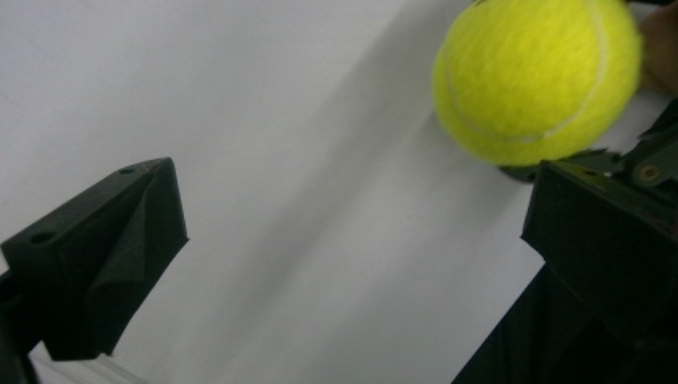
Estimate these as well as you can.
Let me know the depth of the spot at pixel (59,60). Use centimeters.
17.2 centimeters
depth from camera for the spot at pixel (411,71)
Use centimeters.
18.8 centimeters
Tell me the distance from the camera to the spot at pixel (243,165). Use centimeters.
18.4 centimeters
Would you say the spot at pixel (653,303) is behind the spot at pixel (293,218), depth-wise, from the camera's view? Reply YES or NO.
NO
